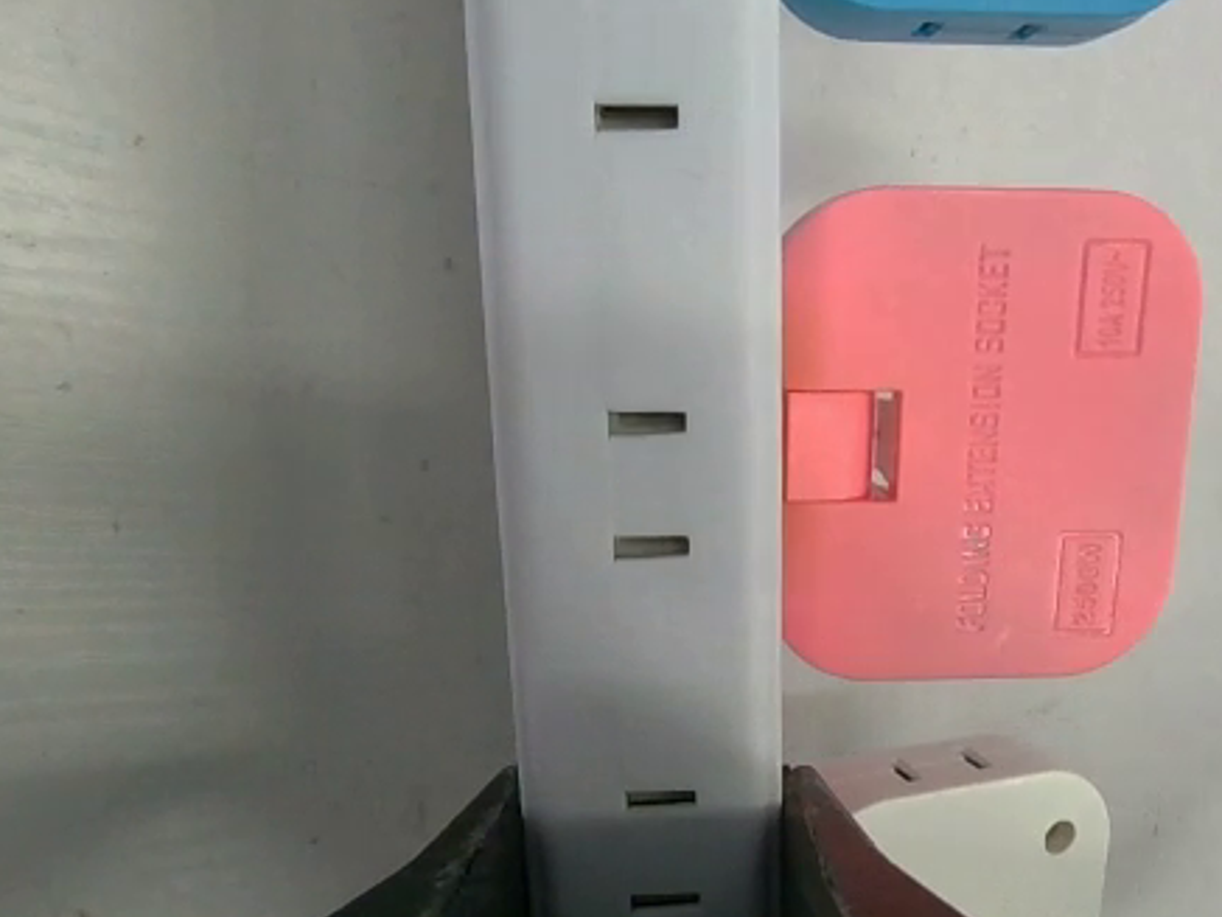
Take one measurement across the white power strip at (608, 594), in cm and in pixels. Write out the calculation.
Physical size: about 2.9 cm
Opposite edges: (509, 596), (778, 591)
Size in pixels = sqrt((778 - 509)^2 + (596 - 591)^2) = 269 px
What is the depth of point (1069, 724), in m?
0.32
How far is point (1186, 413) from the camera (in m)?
0.15
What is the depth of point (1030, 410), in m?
0.14
